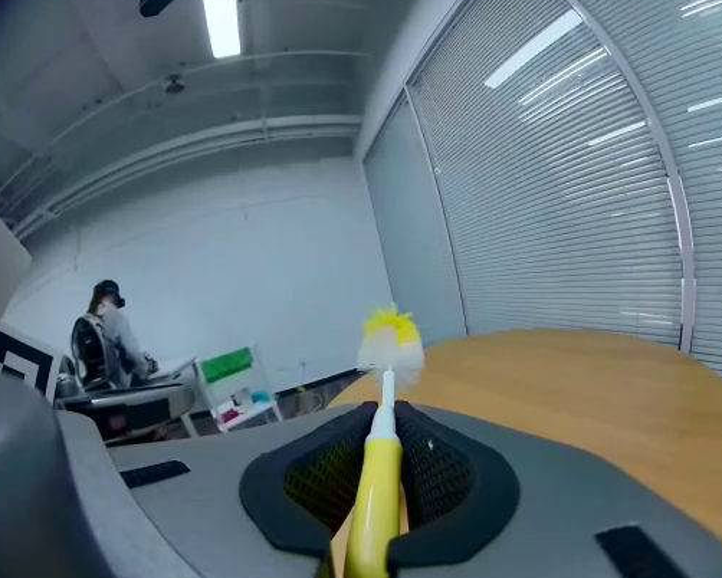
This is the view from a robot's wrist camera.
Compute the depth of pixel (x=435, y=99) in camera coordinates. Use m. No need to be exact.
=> 1.0 m
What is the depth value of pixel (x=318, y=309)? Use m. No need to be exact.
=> 2.3 m
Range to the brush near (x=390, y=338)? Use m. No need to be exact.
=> 0.2 m
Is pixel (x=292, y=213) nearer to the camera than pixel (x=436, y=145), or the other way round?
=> pixel (x=436, y=145)
